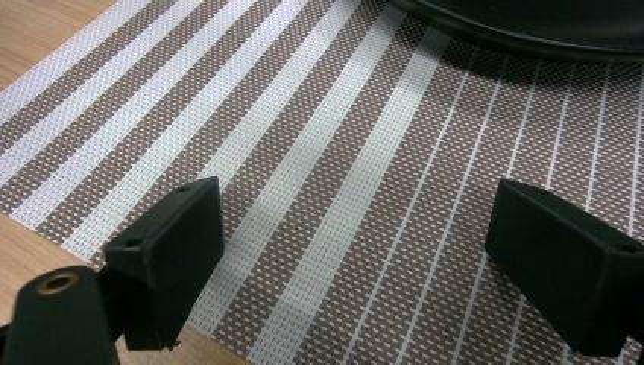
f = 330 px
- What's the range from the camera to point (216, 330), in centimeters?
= 9.0
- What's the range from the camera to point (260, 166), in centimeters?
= 11.4
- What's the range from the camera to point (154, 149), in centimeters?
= 11.8
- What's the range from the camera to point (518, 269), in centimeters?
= 7.8
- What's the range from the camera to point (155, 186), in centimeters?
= 11.1
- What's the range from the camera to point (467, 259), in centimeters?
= 9.9
